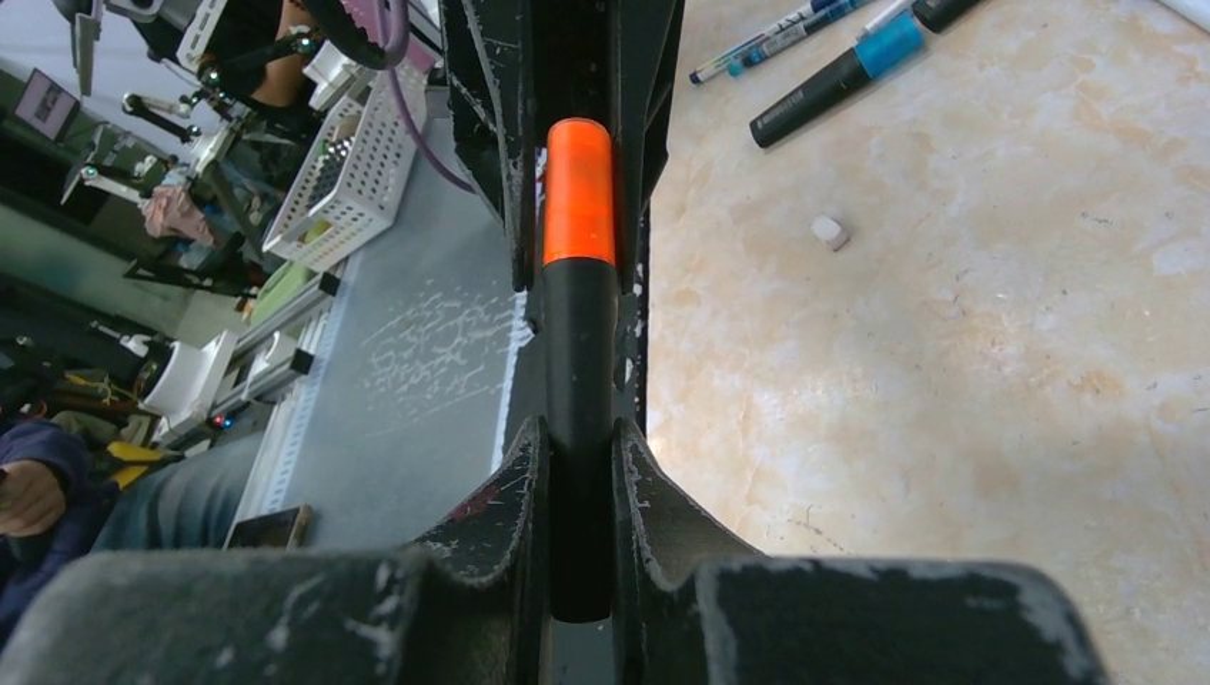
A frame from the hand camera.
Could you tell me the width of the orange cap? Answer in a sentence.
I'd say 1.4 centimetres.

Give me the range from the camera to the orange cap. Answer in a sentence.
It's about 13.8 centimetres away.

